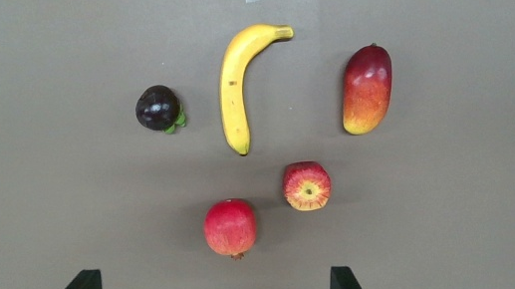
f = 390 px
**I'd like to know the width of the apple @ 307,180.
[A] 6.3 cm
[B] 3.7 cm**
A

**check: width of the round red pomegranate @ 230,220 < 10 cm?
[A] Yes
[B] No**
A

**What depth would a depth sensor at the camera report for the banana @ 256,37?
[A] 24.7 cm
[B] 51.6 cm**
B

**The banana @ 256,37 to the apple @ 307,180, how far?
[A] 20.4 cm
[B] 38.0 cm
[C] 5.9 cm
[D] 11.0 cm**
A

